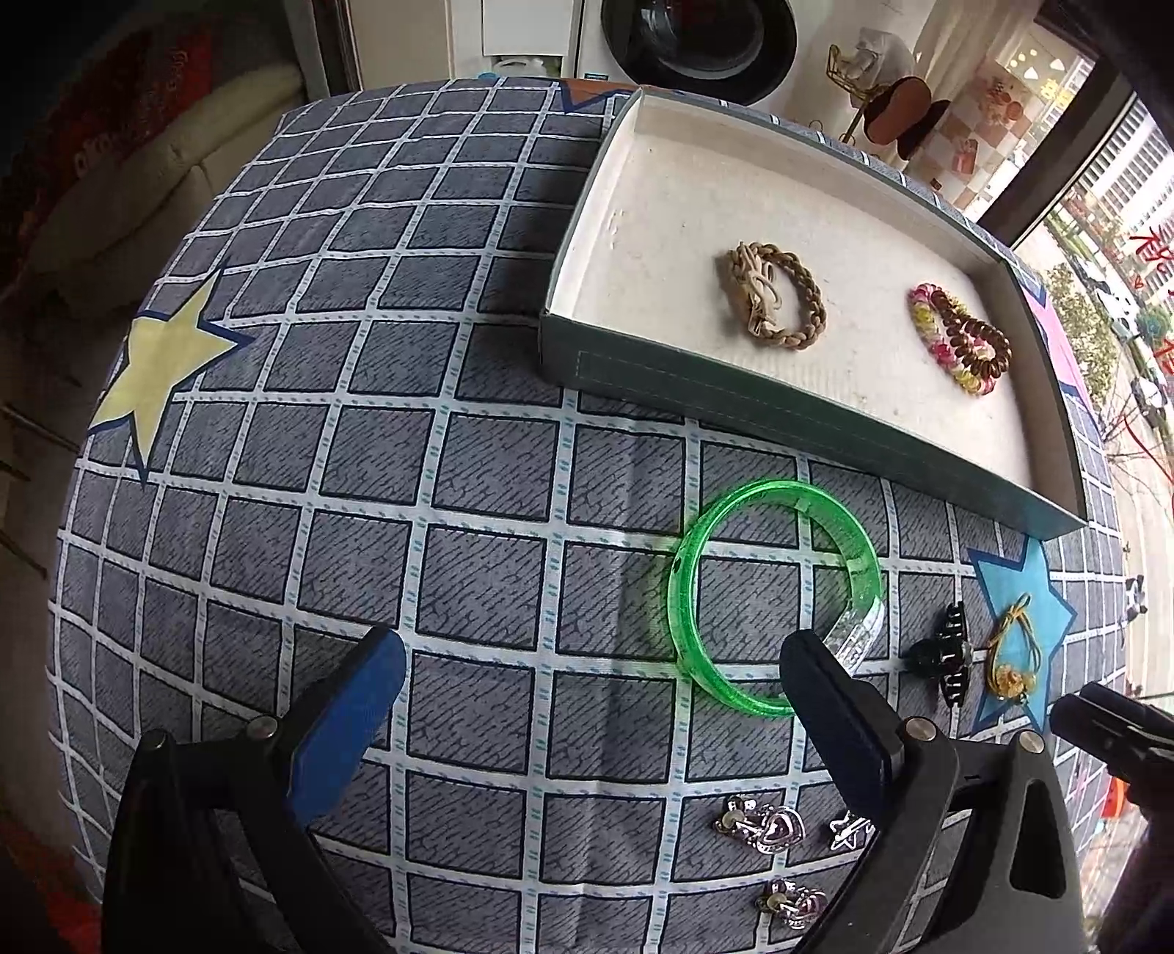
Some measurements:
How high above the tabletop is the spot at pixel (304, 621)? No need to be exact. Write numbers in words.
zero centimetres
